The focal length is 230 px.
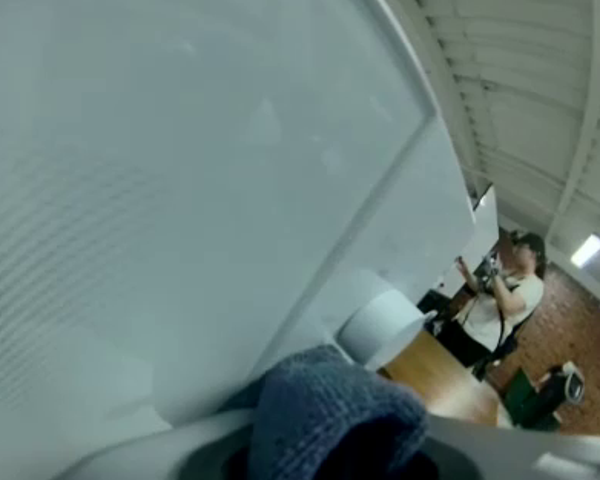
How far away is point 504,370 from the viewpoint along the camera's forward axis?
257.9 cm

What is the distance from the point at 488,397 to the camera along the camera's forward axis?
54.3cm

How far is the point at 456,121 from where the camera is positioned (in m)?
2.473

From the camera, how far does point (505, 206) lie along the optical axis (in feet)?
11.675

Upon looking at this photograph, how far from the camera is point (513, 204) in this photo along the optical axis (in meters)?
3.346

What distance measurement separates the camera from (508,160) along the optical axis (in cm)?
252.1

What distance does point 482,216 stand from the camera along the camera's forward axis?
146.2 cm

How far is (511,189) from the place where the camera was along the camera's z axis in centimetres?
301.2
